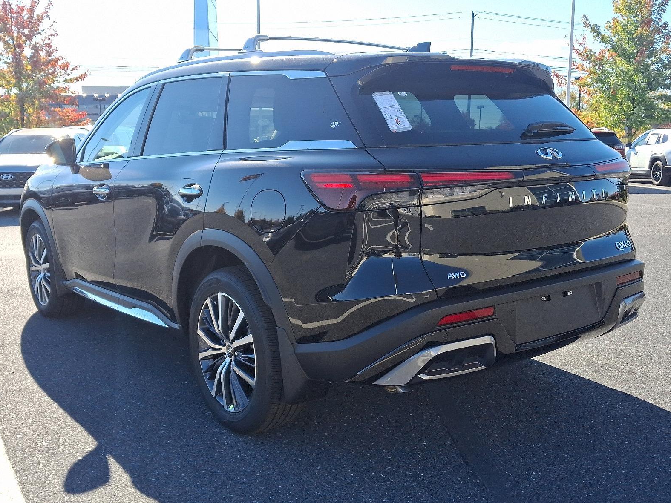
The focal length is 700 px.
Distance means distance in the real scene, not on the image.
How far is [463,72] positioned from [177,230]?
1653mm

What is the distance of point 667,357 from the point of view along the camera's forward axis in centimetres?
442

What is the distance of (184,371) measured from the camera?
4372mm

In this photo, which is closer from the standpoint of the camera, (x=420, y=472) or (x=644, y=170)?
(x=420, y=472)

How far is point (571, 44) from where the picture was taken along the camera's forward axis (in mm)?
33179

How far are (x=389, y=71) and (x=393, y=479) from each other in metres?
1.79

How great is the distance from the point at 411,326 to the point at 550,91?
1719mm

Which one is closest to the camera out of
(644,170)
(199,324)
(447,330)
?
(447,330)

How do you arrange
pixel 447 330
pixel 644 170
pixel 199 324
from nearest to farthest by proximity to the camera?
pixel 447 330, pixel 199 324, pixel 644 170

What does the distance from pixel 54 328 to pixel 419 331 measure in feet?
11.9

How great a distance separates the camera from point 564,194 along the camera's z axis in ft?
10.3

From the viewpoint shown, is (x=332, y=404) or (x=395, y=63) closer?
(x=395, y=63)

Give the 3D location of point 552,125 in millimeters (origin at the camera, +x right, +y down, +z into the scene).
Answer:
(1069, -623, 3436)

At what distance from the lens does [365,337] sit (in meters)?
2.83

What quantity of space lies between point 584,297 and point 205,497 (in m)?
1.89

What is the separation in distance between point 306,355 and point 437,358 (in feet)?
1.81

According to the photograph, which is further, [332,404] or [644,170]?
[644,170]

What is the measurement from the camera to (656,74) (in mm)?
28174

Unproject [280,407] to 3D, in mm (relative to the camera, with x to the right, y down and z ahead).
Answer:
(-257, 725, 3240)

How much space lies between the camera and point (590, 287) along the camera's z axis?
3.25 meters

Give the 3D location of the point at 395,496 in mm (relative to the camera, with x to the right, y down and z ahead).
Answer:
(242, 992, 2827)

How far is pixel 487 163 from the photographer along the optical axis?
116 inches

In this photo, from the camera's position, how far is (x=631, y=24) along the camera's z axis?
2879cm
